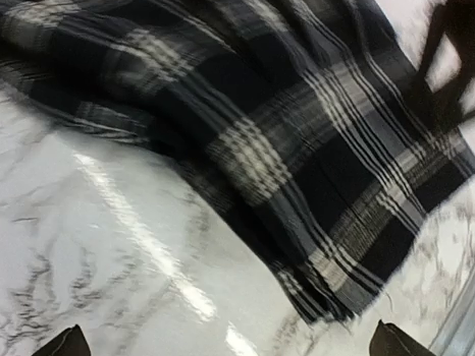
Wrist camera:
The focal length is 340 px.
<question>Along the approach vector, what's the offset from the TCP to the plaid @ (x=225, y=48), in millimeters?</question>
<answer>157 mm along the approach axis.</answer>
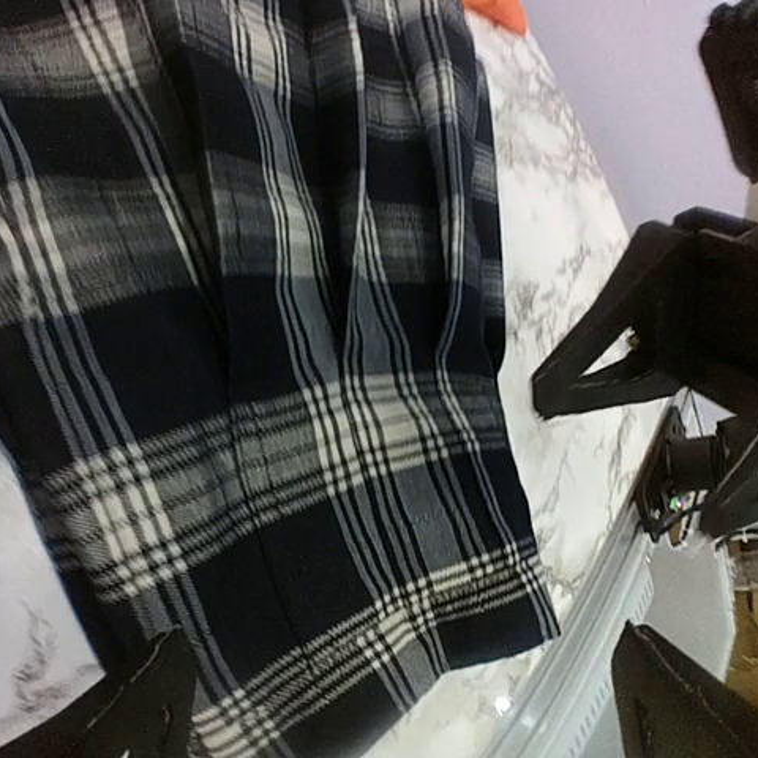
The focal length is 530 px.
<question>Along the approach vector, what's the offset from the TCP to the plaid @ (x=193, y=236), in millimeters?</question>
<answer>105 mm along the approach axis.</answer>
